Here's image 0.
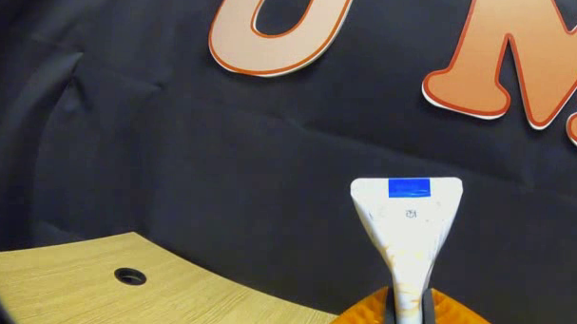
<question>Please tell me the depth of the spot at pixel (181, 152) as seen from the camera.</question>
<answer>~54.1 cm</answer>
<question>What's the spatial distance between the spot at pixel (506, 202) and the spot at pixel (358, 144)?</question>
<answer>~23.3 cm</answer>
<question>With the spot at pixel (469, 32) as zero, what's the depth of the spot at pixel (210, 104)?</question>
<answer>~17.1 cm</answer>
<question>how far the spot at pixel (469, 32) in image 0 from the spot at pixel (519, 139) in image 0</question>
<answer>~19.5 cm</answer>
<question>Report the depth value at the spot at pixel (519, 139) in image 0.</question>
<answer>~32.7 cm</answer>
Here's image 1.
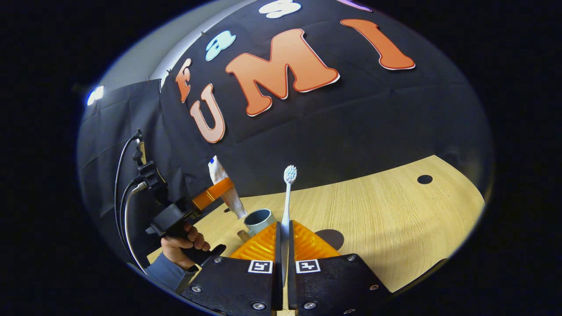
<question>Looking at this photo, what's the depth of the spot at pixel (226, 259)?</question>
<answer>~6.4 cm</answer>
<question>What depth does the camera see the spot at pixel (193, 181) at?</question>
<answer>~86.0 cm</answer>
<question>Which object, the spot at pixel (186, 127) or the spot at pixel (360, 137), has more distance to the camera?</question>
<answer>the spot at pixel (186, 127)</answer>
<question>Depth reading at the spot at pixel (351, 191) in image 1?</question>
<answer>~39.1 cm</answer>
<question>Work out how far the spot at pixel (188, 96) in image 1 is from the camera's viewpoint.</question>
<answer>~62.0 cm</answer>
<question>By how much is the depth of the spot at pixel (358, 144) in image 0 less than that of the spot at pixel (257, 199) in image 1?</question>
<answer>22.5 cm</answer>
